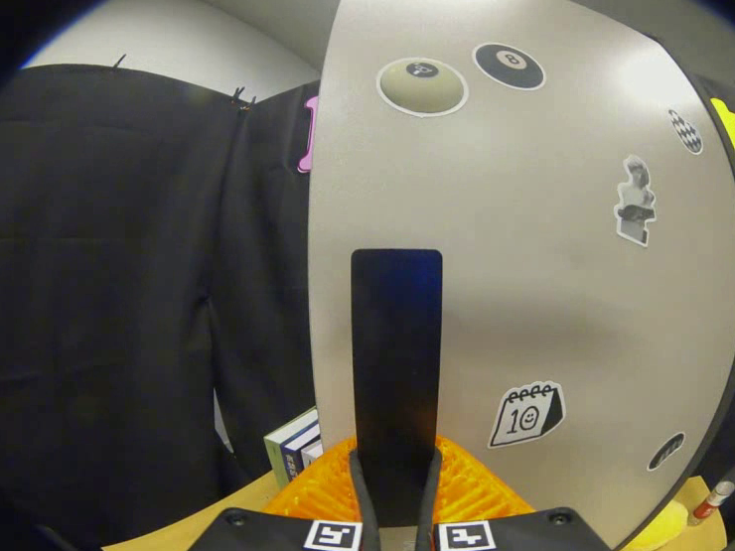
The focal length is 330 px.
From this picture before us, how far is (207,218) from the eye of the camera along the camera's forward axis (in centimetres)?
80.4

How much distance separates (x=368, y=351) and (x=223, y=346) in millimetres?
773

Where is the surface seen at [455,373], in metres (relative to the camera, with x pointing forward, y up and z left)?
(0.153, -0.057, -0.044)

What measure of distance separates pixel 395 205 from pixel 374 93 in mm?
76

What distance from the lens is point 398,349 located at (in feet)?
0.399

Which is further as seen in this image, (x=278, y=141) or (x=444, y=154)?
(x=278, y=141)

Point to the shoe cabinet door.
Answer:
[535, 284]

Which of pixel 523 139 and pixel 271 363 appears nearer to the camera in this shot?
pixel 523 139

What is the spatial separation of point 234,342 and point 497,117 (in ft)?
2.599

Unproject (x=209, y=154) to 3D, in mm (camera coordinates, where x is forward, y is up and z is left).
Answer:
(801, 408, 462)

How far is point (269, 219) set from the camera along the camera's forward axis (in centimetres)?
78.6

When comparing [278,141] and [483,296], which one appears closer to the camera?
[483,296]

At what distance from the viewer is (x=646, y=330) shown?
0.146 meters

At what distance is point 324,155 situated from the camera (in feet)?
0.487

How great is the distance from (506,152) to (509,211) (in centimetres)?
3.9

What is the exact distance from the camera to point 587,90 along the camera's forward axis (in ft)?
0.469

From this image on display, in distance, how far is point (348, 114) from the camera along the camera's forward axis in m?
0.150

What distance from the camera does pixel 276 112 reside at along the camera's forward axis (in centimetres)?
81.4
